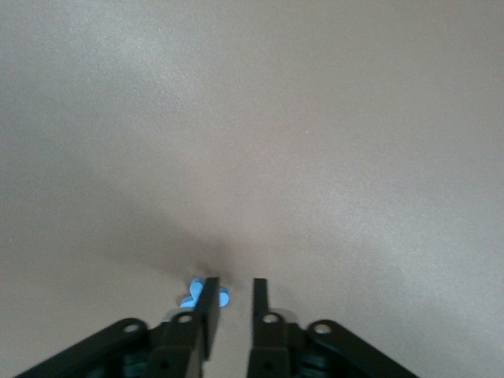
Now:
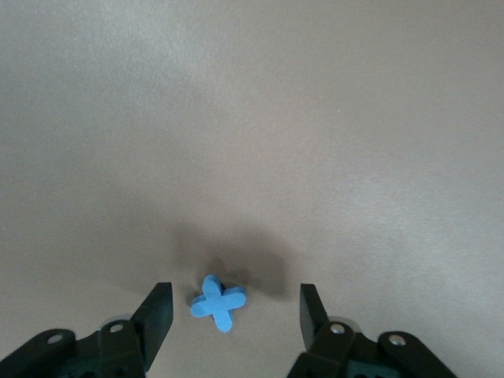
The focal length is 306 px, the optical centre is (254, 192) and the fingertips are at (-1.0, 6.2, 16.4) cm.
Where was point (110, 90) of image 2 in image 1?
[106, 116]
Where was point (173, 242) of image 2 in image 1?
[164, 249]
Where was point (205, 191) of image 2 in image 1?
[191, 203]
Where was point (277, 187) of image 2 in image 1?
[255, 199]
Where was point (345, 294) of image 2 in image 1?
[317, 292]
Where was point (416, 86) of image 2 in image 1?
[373, 109]
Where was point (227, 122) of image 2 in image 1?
[209, 143]
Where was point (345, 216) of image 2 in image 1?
[315, 223]
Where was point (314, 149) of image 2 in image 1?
[286, 165]
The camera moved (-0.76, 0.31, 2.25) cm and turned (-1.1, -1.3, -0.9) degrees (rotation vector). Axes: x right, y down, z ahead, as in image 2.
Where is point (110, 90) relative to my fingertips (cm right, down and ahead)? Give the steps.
In image 1: (106, 116)
Lens distortion: small
With the camera's turn undone = (106, 116) rotated by (1.1, 1.3, 0.9) degrees = (115, 108)
Disparity in y = 108 - 90 = 18 px
Pixels from centre = 108 - 192 = -84 px
Depth = (focal length × move down - pixels from centre × move ahead) / disparity = (306 × 0.31 - (-84) × 2.25) / 18 = (94.86 - (-189)) / 18 = 283.86 / 18 = 15.8 cm
Right of the camera = (x - centre x) × depth / focal length = (110 - 254) × 15.8 / 306 = -7.4 cm
Down from the camera = (y - centre y) × depth / focal length = (90 - 192) × 15.8 / 306 = -5.3 cm
Offset = (right, down, depth) - fingertips = (-7.4, -5.3, 15.8) - (-1.0, 6.2, 16.4) = (-6.4, -11.5, -0.6) cm
Between the fingers? no
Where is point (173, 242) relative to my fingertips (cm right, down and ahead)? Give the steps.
In image 1: (164, 249)
Lens distortion: small
With the camera's turn undone = (164, 249) rotated by (1.1, 1.3, 0.9) degrees = (171, 241)
Disparity in x = 171 - 173 = -2 px, too small to triangulate
Depth ≈ 16.3 cm
Right of the camera = (x - centre x) × depth / focal length = (173 - 254) × 16.3 / 306 = -4.3 cm
Down from the camera = (y - centre y) × depth / focal length = (242 - 192) × 16.3 / 306 = 2.7 cm
Offset = (right, down, depth) - fingertips = (-4.3, 2.7, 16.3) - (-1.0, 6.2, 16.4) = (-3.3, -3.5, -0.1) cm
Between the fingers? no
